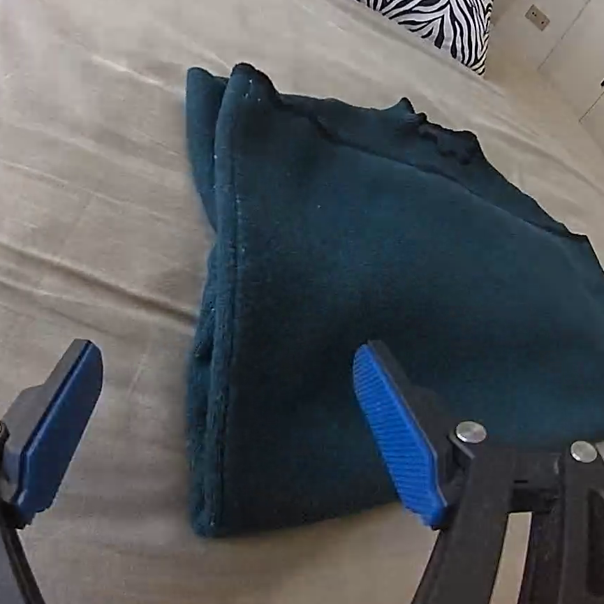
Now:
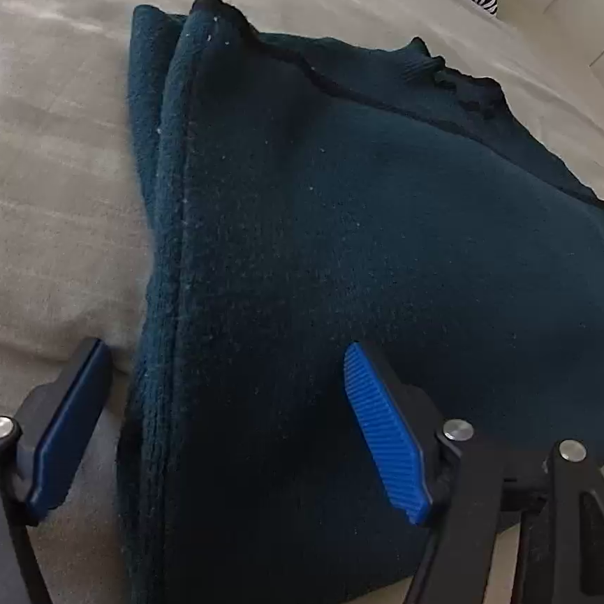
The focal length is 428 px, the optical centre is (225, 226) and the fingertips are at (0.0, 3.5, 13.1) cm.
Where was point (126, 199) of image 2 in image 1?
[191, 205]
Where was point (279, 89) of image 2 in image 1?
[297, 136]
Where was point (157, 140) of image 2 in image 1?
[212, 165]
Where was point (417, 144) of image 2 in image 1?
[399, 181]
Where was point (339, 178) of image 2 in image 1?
[339, 202]
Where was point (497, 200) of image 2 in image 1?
[465, 226]
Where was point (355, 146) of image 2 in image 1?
[353, 181]
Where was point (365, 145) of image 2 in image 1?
[362, 180]
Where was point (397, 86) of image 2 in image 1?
[388, 136]
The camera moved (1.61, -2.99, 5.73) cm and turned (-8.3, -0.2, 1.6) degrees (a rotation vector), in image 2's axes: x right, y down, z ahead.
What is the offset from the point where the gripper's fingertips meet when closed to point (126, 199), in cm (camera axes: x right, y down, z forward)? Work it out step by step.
In image 1: (191, 205)
Lens distortion: small
Without the rotation = (191, 205) rotated by (8.3, 0.2, -1.6) degrees = (190, 143)
Disparity in x = 190 - 126 = 64 px
Pixels from centre = 190 - 225 = -35 px
Depth = (focal length · move right - pixels from centre · move ahead) / disparity = (428 · 1.61 - (-35) · 5.73) / 64 = (689.08 - (-200.55)) / 64 = 889.63 / 64 = 13.9 cm
Right of the camera = (x - centre x) · depth / focal length = (126 - 225) · 13.9 / 428 = -3.2 cm
Down from the camera = (y - centre y) · depth / focal length = (199 - 226) · 13.9 / 428 = -0.9 cm
From the fingertips = (right, down, depth) - fingertips = (-3.2, -0.9, 13.9) - (0.0, 3.5, 13.1) = (-3.2, -4.4, 0.8) cm
Between the fingers? no
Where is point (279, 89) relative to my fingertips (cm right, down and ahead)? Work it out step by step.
In image 1: (297, 136)
Lens distortion: too large to triangulate
Depth by eye ≈ 17.3 cm
Right of the camera ≈ 2.3 cm
Down from the camera ≈ -5.8 cm
From the fingertips = (right, down, depth) - fingertips = (2.3, -5.8, 17.3) - (0.0, 3.5, 13.1) = (2.3, -9.3, 4.2) cm
Between the fingers? no
